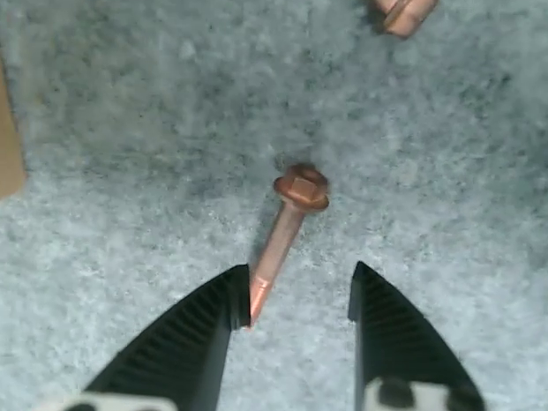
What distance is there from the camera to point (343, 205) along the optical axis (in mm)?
152

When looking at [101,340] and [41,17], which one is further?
[101,340]

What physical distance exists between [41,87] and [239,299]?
106 millimetres

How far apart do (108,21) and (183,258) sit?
0.092 m

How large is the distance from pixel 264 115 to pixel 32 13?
0.285 feet

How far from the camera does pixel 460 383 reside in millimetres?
80

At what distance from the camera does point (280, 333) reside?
6.95 inches

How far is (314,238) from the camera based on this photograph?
15.8 cm

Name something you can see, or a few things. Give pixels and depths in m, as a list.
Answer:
- copper bolt (288, 229): 0.147 m

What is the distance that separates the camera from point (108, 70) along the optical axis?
0.141m

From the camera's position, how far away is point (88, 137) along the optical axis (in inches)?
5.95

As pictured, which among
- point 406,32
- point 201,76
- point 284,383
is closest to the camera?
point 406,32

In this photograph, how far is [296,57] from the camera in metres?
0.134

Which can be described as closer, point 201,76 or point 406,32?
point 406,32

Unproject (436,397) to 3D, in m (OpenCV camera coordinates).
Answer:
(0.030, 0.036, 0.075)

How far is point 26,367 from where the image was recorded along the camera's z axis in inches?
7.79

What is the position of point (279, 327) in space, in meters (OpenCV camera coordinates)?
(0.002, 0.054, 0.175)

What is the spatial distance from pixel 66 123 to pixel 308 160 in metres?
0.092
